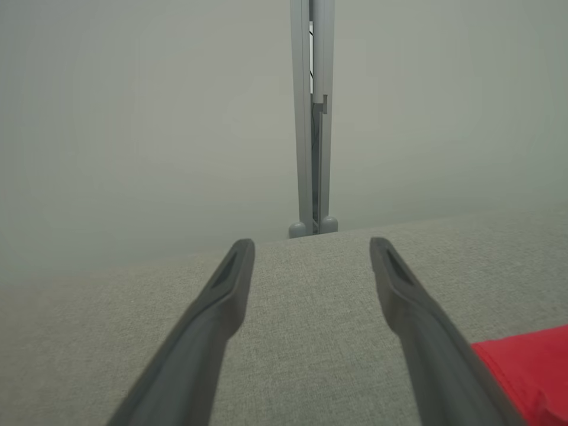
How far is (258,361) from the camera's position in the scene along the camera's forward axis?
0.650ft

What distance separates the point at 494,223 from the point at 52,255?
2.562 feet

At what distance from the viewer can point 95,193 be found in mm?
567

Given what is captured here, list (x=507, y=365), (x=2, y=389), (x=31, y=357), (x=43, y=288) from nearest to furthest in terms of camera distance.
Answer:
(x=507, y=365), (x=2, y=389), (x=31, y=357), (x=43, y=288)

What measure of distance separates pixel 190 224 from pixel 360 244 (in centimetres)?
39.8

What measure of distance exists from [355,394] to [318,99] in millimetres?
511

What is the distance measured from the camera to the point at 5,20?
1.450ft

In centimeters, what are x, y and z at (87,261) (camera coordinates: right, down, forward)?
(-39.7, 10.0, 62.4)

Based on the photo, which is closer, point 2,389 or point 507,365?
point 507,365

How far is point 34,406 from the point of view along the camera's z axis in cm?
18.6

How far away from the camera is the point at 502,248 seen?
29.5 cm

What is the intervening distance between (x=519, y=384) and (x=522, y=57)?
68.7cm

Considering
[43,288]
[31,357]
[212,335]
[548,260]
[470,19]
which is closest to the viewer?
[212,335]

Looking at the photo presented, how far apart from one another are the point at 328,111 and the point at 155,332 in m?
0.483

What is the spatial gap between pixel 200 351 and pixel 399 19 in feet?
2.059

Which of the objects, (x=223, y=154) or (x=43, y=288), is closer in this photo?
(x=43, y=288)

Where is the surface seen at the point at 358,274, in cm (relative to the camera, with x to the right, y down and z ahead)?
(7.3, 6.1, 27.6)

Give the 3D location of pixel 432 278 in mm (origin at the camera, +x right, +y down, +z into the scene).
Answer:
(140, 62, 257)

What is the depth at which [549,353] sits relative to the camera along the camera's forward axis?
6.63 inches

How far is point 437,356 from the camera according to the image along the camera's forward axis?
0.192 feet

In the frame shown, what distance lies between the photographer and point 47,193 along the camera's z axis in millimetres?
556

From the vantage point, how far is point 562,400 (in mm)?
141
